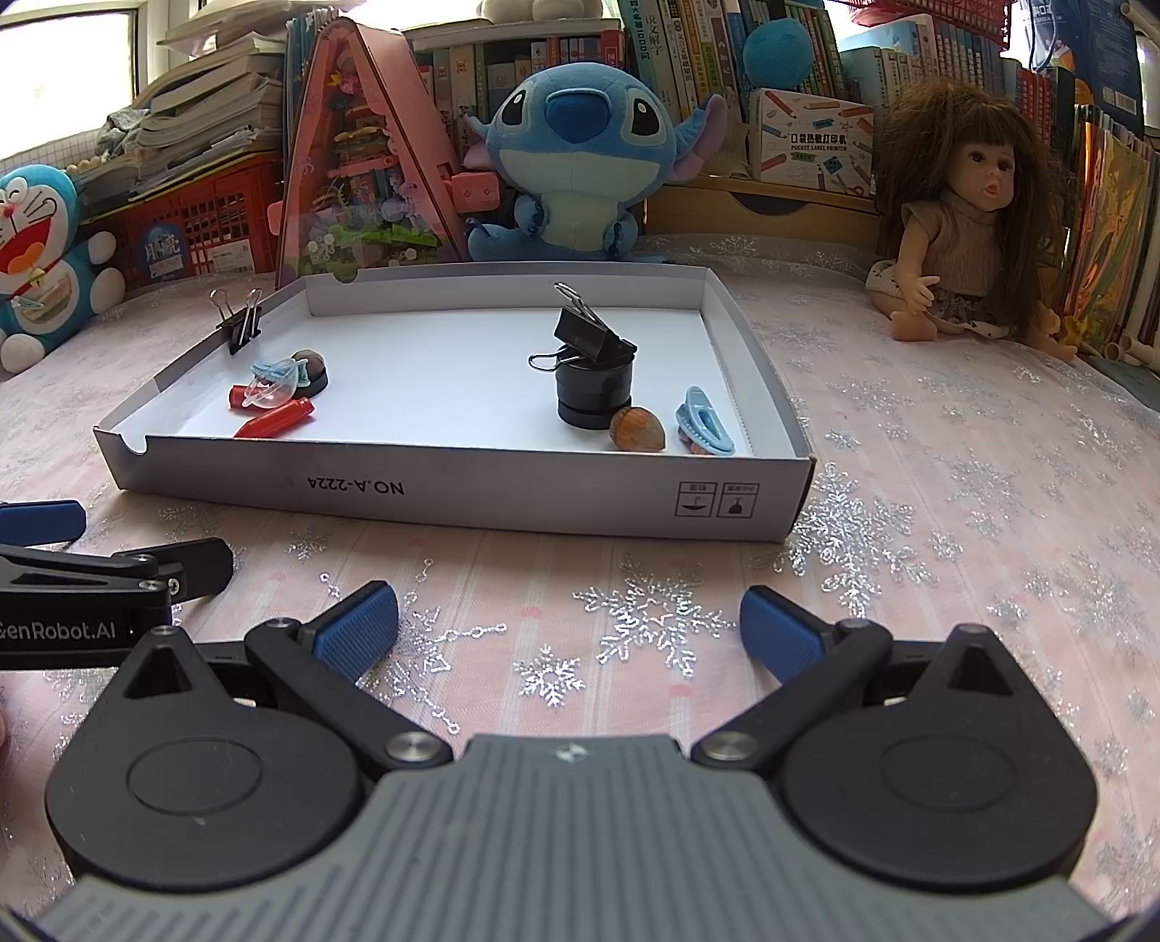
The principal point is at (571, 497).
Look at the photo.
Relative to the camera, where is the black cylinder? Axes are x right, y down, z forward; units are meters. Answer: (0.007, -0.030, 0.226)
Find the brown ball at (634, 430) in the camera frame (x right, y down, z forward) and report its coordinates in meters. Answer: (0.024, -0.012, 0.213)
